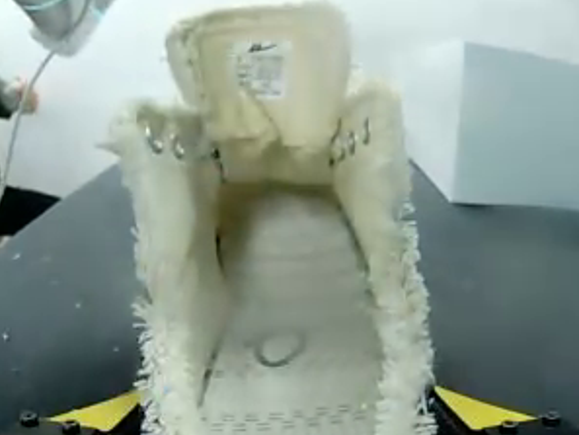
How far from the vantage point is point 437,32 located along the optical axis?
4.633 ft

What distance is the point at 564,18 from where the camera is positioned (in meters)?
1.33

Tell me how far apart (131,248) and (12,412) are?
148 mm

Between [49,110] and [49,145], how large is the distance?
0.508 ft

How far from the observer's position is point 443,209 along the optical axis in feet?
1.07

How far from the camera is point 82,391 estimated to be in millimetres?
133

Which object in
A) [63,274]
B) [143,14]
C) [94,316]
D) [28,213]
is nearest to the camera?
[94,316]

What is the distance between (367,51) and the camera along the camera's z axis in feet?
4.79

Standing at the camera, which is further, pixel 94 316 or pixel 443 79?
pixel 443 79

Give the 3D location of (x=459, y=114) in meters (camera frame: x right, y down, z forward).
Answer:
(0.142, -0.089, 0.321)

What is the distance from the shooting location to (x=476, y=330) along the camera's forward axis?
6.74 inches

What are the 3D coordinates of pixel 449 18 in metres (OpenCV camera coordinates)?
(0.613, -0.786, 1.389)

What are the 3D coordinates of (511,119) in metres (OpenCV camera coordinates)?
(0.190, -0.088, 0.312)

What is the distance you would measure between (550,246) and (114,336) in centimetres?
28.6

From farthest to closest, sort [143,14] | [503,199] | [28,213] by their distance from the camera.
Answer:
[143,14] → [28,213] → [503,199]

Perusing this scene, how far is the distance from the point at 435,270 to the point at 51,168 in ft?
5.88

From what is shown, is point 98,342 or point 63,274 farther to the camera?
point 63,274

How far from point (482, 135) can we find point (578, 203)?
128 mm

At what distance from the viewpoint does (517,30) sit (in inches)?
54.18

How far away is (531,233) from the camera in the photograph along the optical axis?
281mm

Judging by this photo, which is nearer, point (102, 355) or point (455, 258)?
point (102, 355)

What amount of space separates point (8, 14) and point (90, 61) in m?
0.47

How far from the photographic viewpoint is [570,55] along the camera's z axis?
4.544 ft
